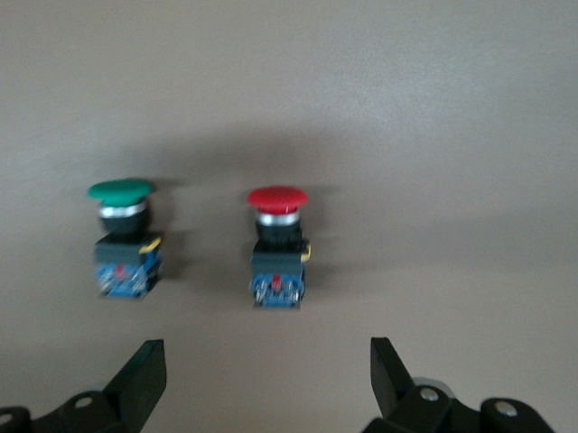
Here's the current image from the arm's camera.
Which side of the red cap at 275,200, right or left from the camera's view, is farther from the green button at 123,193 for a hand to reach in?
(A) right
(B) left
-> A
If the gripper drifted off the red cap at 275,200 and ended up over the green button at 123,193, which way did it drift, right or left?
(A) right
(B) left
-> B
